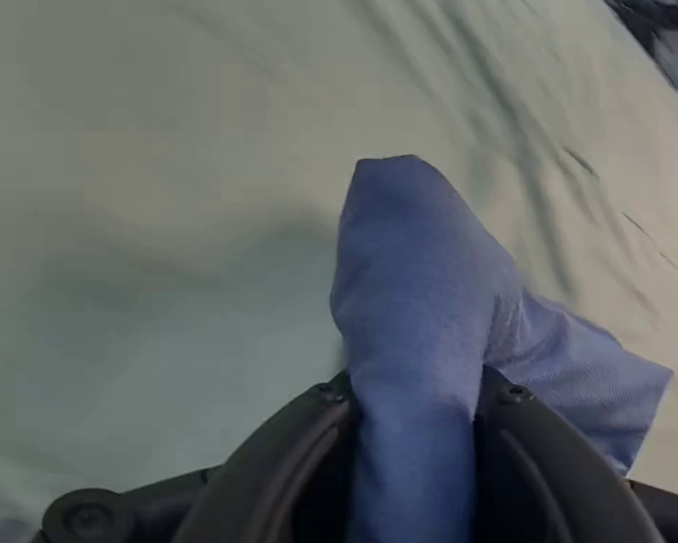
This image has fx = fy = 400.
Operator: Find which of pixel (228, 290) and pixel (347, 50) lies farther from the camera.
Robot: pixel (347, 50)
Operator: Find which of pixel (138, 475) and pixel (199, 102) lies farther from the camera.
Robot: pixel (199, 102)
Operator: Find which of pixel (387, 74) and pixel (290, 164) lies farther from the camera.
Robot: pixel (387, 74)
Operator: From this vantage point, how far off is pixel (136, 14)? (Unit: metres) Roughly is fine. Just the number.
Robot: 0.17
